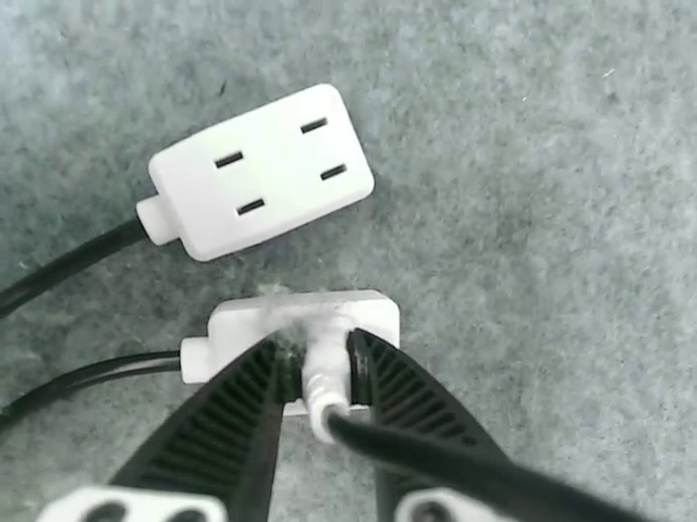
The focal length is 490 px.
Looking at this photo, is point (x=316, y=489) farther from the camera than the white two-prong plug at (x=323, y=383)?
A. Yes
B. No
A.

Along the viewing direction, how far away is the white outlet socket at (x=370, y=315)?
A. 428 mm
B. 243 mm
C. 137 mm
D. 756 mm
C.

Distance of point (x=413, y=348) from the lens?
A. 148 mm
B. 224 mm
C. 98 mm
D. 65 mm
A.

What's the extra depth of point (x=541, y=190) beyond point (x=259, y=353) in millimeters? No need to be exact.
28 mm.

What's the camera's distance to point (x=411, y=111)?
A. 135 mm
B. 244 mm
A.

